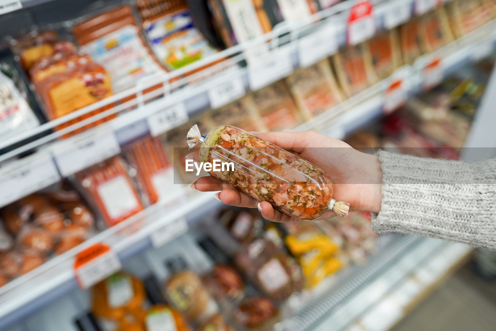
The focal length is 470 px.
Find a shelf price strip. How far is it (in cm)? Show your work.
Pixel: (85, 150)
Endpoints: (55, 161), (116, 137)
Size in the image = √((116 − 55)² + (161 − 137)²) = 66 px
Real size ≈ 8.3 cm
Depth = focal length × real size ÷ size in the image = 470 × 8.3 ÷ 66 = 59.1 cm
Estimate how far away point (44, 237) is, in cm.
67.8
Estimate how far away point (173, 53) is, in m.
0.738
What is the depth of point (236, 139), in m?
0.547
